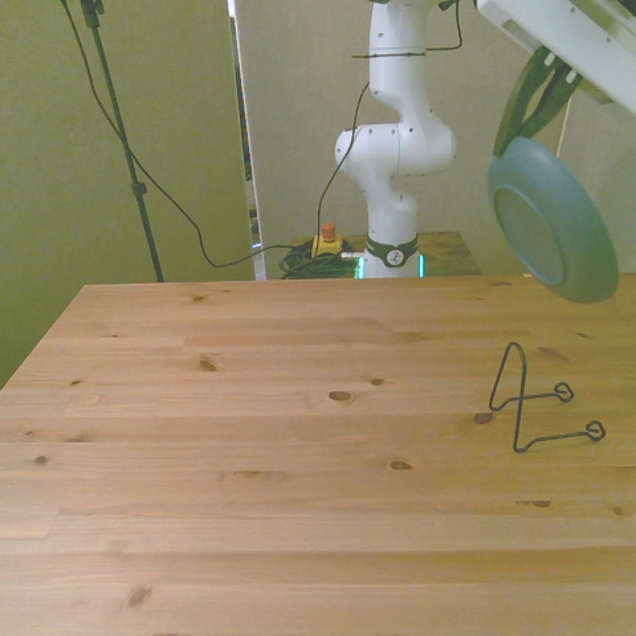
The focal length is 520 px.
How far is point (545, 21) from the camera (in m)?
0.47
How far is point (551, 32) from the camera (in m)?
0.48
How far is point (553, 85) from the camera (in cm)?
49.6
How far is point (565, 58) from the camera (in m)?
0.50
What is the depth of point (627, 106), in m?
0.50
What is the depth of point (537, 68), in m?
0.49
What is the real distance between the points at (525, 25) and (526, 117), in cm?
8.0
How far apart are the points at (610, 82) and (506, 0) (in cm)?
12.7
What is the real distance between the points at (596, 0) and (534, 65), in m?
0.07
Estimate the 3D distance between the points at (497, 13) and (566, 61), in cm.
8.4
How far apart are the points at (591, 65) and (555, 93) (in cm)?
3.8
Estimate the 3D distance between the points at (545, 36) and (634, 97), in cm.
10.6
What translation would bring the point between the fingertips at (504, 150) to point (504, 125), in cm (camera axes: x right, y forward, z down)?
-0.1, -0.1, -2.4
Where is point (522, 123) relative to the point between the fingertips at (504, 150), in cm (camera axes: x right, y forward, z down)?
1.3, -1.5, -2.1
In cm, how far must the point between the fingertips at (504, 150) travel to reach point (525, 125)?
3.0
